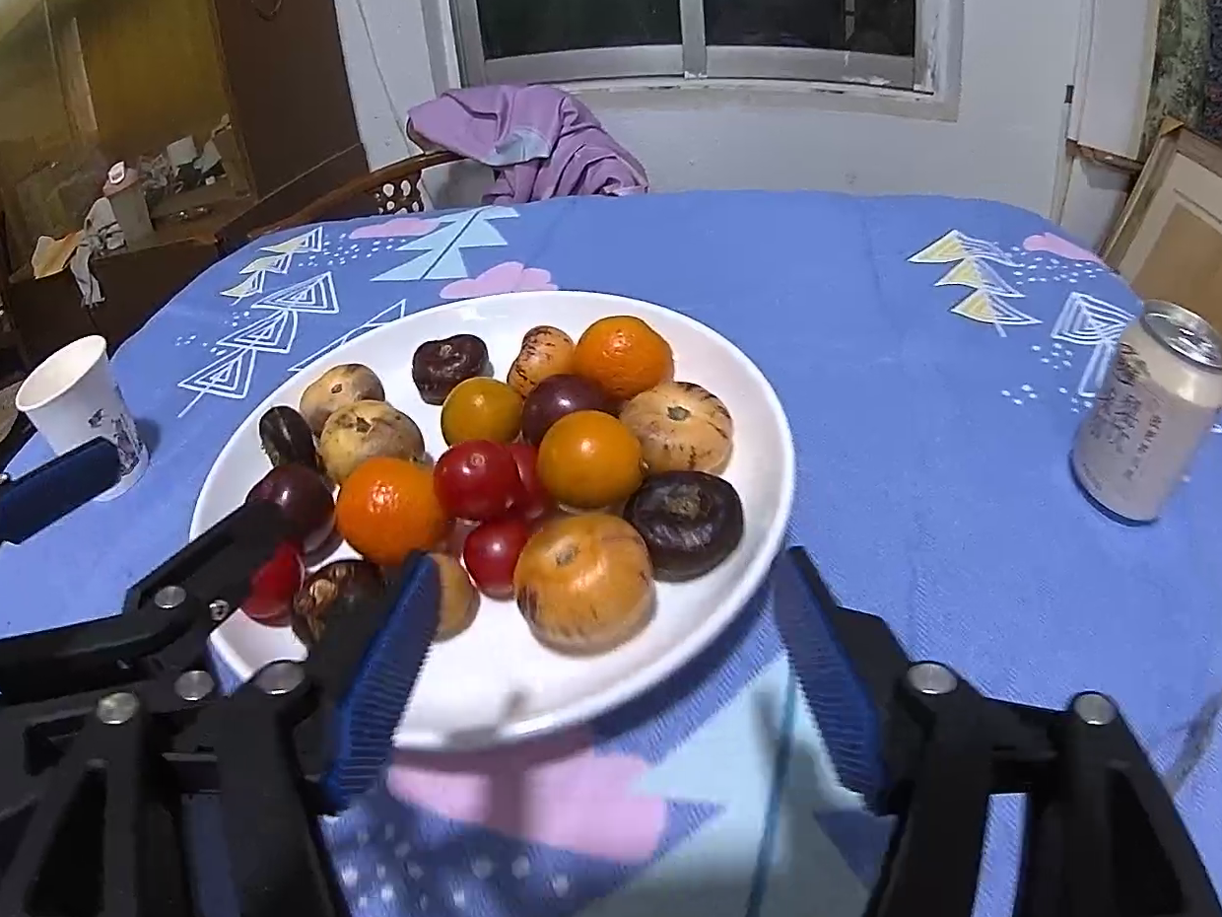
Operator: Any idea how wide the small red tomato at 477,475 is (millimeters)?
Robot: 30mm.
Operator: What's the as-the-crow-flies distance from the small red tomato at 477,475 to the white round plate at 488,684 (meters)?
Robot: 0.072m.
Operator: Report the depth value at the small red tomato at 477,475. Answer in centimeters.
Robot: 20.7cm.
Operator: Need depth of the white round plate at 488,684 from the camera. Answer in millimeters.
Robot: 186mm.
